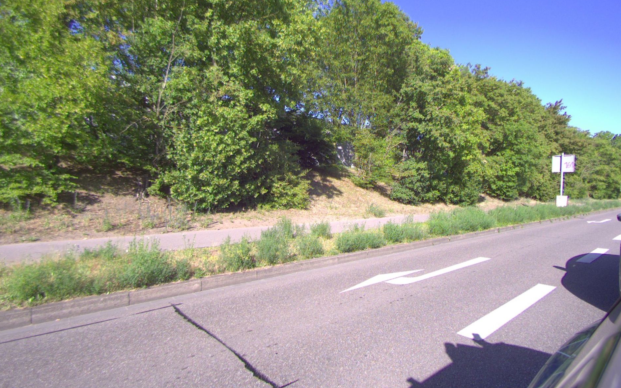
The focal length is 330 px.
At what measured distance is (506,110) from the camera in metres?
27.3

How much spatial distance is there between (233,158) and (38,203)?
17.1 ft

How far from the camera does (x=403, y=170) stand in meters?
18.0

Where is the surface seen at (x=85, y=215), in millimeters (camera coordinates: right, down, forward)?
(-5780, 531, 8308)

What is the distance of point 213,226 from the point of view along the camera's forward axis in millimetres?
9675

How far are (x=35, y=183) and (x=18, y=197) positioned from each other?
1.55 feet

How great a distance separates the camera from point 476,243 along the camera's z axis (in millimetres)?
9633

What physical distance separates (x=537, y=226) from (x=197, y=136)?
591 inches

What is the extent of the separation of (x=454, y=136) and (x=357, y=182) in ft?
18.3

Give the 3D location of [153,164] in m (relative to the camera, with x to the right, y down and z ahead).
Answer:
(-5.15, -0.92, 10.58)

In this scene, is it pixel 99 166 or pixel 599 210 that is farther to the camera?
pixel 599 210

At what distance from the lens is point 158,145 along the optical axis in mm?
10569

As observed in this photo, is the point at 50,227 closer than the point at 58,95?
Yes

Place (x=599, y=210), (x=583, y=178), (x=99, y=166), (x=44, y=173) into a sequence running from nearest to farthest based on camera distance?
(x=44, y=173)
(x=99, y=166)
(x=599, y=210)
(x=583, y=178)

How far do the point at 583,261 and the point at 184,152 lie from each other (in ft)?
34.4

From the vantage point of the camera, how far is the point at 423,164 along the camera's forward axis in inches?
695

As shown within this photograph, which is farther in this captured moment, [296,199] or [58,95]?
[296,199]

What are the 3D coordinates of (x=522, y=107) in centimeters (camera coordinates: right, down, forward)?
(1849, -730, 2877)

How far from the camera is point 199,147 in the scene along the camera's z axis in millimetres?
9577

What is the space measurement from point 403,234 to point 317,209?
537 centimetres

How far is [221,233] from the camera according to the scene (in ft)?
28.2

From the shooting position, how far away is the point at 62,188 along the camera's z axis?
9071 millimetres

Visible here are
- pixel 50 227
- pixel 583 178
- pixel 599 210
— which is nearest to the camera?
pixel 50 227
